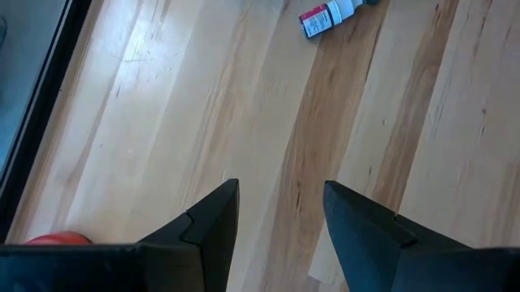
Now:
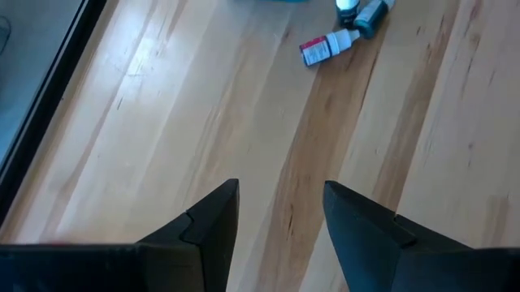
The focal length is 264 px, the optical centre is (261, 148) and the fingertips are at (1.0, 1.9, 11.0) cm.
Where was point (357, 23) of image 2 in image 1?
out of view
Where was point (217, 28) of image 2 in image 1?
[213, 5]
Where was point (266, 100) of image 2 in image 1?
[268, 76]
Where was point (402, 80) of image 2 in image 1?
[409, 46]
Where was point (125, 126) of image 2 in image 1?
[125, 114]
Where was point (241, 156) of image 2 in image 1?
[245, 135]
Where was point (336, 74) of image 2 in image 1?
[339, 45]
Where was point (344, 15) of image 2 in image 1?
out of view
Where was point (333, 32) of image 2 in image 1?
[334, 1]
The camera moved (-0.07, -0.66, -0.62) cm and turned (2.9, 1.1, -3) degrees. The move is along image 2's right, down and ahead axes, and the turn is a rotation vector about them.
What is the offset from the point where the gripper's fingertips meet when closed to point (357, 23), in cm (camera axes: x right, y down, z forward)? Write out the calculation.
Match in image 1: out of view, so can't triangulate
Depth ~ 20.5 cm
Right of the camera = (x - centre x) * depth / focal length = (357 - 261) * 20.5 / 264 = 7.5 cm
Down from the camera = (y - centre y) * depth / focal length = (23 - 148) * 20.5 / 264 = -9.7 cm
From the fingertips = (right, down, depth) - fingertips = (7.5, -9.7, 20.5) - (1.0, 1.9, 11.0) = (6.5, -11.6, 9.5) cm
If I closed now, would that point be between the fingertips? no
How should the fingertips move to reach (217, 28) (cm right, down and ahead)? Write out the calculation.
Match in image 1: (213, 5)
Lens distortion: small
Without the rotation = (213, 5) rotated by (-2.9, -1.1, 3) degrees = (216, 19)
Disparity in y = 19 - 28 = -9 px, too small to triangulate
Depth ~ 27.4 cm
Right of the camera = (x - centre x) * depth / focal length = (217 - 261) * 27.4 / 264 = -4.6 cm
Down from the camera = (y - centre y) * depth / focal length = (28 - 148) * 27.4 / 264 = -12.5 cm
From the fingertips = (right, down, depth) - fingertips = (-4.6, -12.5, 27.4) - (1.0, 1.9, 11.0) = (-5.6, -14.4, 16.4) cm
If I closed now, would that point be between the fingertips? no
